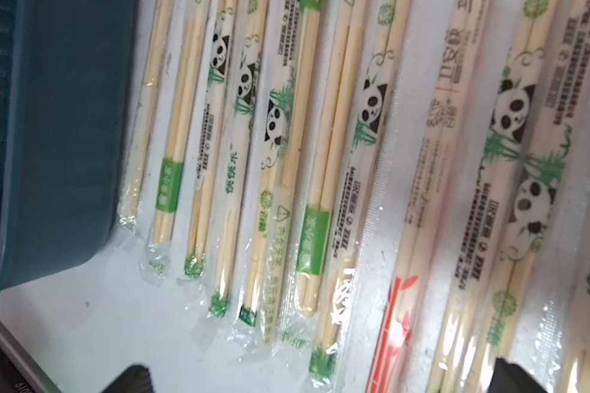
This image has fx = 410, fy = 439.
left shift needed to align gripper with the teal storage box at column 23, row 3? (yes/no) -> yes
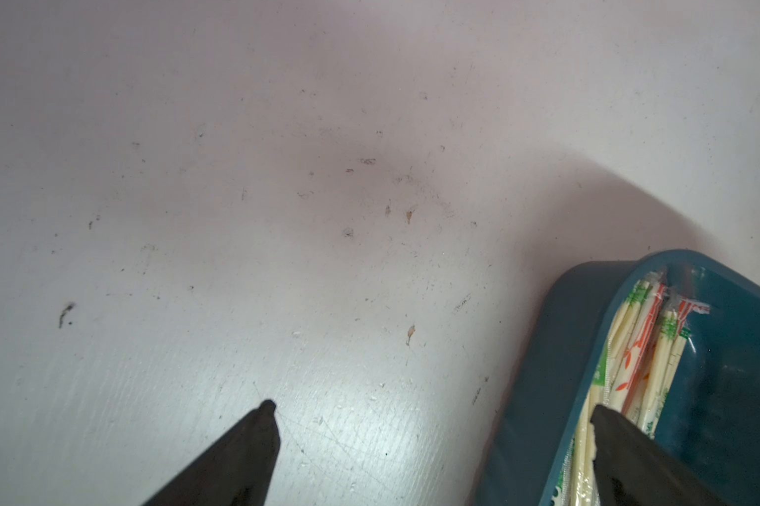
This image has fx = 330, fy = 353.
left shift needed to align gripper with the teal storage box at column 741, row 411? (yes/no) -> no
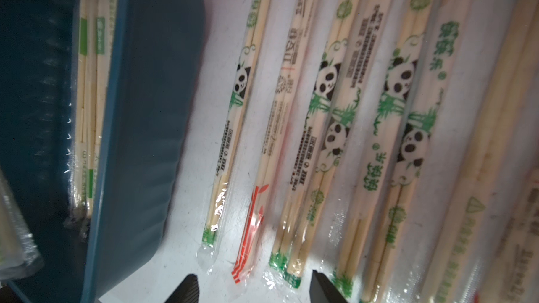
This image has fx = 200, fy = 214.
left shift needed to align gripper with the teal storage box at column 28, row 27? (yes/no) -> yes
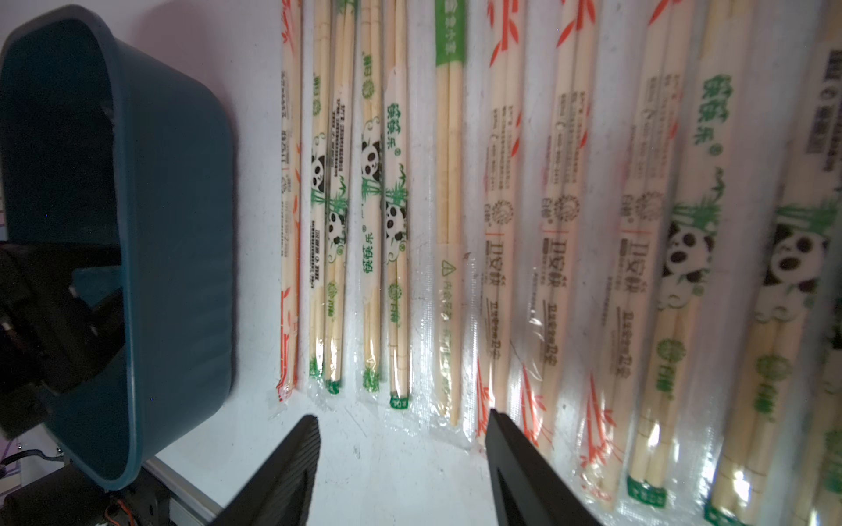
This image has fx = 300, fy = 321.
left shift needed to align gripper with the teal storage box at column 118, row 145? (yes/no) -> yes
